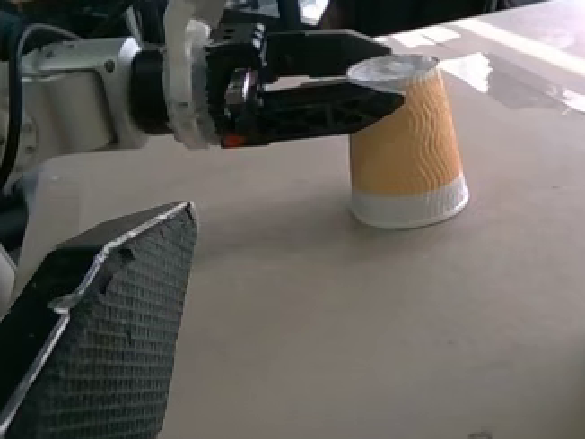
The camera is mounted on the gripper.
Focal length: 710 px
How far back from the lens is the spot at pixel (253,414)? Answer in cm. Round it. 30 cm
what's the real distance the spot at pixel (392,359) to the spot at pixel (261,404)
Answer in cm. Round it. 6 cm
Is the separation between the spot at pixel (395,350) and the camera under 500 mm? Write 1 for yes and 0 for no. 1
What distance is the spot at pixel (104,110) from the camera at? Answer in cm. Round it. 39 cm
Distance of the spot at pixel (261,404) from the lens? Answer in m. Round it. 0.30 m
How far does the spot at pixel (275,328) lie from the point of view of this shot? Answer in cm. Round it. 34 cm
